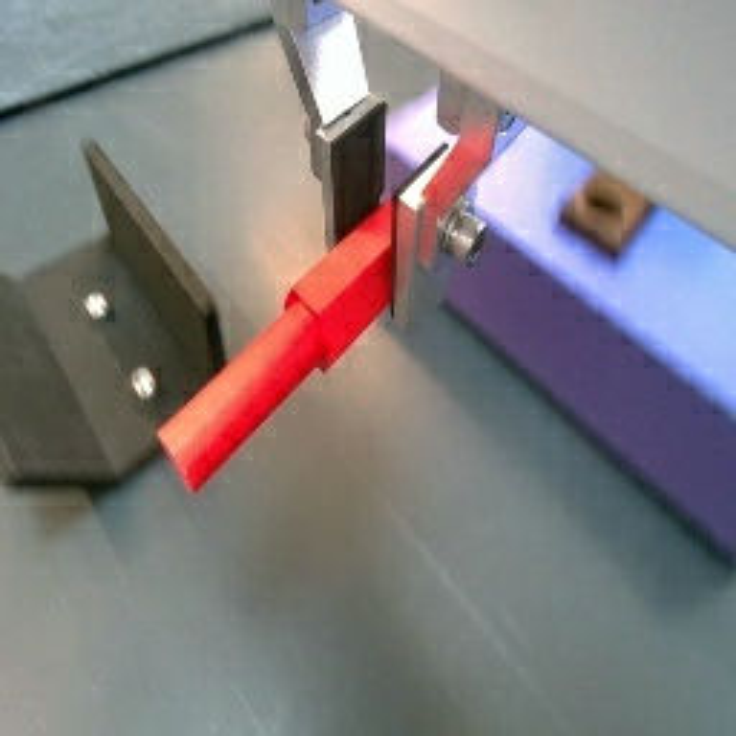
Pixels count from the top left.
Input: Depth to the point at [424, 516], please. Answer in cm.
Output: 19.6
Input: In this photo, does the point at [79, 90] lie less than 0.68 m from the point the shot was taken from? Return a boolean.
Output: True
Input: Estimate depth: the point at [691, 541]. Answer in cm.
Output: 19.9
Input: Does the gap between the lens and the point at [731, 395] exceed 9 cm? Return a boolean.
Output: True
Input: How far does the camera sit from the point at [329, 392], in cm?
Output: 22.6
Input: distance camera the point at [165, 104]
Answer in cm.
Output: 35.2
